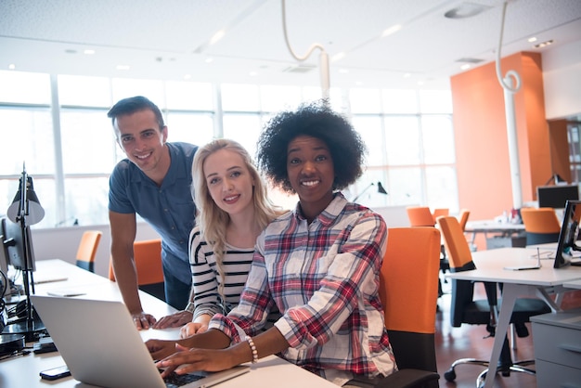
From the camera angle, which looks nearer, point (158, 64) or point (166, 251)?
point (166, 251)

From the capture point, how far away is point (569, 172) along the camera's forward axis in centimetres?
927

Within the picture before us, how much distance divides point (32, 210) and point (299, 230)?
3.67ft

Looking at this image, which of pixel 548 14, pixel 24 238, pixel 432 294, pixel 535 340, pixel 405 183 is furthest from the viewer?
pixel 405 183

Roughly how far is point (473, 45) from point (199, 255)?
7631mm

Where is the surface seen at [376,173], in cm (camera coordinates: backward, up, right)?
(-1174, 48, 198)

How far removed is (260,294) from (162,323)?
0.44m

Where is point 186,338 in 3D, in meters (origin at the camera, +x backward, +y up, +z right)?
(-1.42, -0.40, -0.29)

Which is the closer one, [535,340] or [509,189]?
[535,340]

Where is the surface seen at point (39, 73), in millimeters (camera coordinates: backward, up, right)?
(-8477, 1998, -4173)

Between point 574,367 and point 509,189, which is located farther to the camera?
point 509,189

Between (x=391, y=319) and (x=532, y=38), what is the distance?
798 cm

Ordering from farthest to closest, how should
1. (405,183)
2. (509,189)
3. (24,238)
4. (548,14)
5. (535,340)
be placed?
(405,183) → (509,189) → (548,14) → (535,340) → (24,238)

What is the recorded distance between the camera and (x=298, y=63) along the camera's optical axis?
8.52 m

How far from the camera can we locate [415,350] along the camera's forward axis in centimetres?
149

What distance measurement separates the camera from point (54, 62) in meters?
7.58

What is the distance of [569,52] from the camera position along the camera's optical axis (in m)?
8.66

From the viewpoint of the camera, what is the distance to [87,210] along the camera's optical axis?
29.1ft

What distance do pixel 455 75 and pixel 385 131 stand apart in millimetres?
2183

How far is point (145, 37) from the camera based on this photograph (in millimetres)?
6684

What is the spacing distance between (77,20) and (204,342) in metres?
5.56

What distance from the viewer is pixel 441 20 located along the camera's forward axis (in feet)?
22.7

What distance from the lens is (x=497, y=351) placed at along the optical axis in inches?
108
